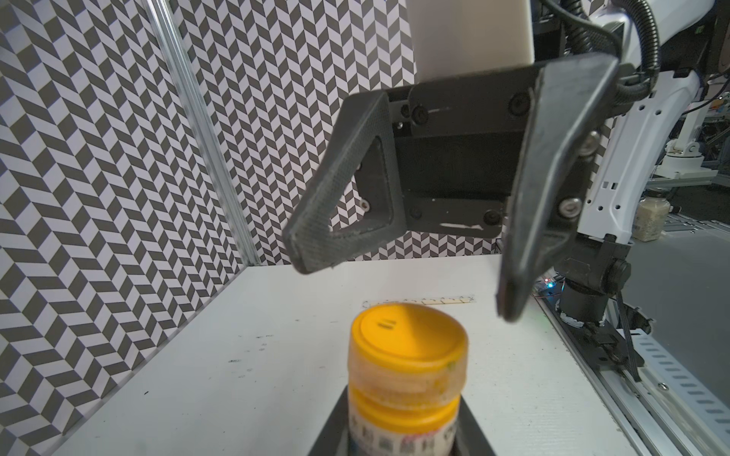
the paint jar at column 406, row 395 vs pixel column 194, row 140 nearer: paint jar at column 406, row 395
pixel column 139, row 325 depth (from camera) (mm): 445
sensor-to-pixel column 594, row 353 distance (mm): 362
